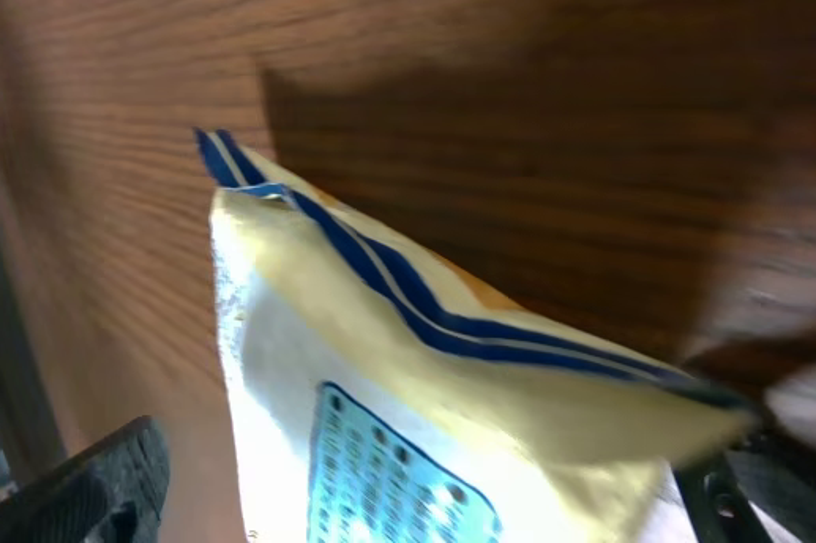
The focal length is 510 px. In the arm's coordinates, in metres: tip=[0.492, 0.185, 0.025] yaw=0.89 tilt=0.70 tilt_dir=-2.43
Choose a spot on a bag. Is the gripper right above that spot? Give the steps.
Bag: pixel (392, 431)
Going straight down, the gripper lands at: (401, 444)
Error right in the picture ≈ 0.010 m
Error up in the picture ≈ 0.016 m
Picture right, in the arm's axes = (cos(yaw), sin(yaw)) = (cos(0.89), sin(0.89)) = (0.629, 0.777)
Picture up, in the arm's axes = (-sin(yaw), cos(yaw)) = (-0.777, 0.629)
Move = error right × picture right + error up × picture up = 0.010 × (0.629, 0.777) + 0.016 × (-0.777, 0.629) = (-0.006, 0.018) m
Goal = tip + move = (0.492, 0.185) + (-0.006, 0.018) = (0.486, 0.203) m
Length of the move = √((-0.006)² + 0.018²) = 0.019 m
Lined up (within 0.02 m)? 0.019 < 0.02, so yes
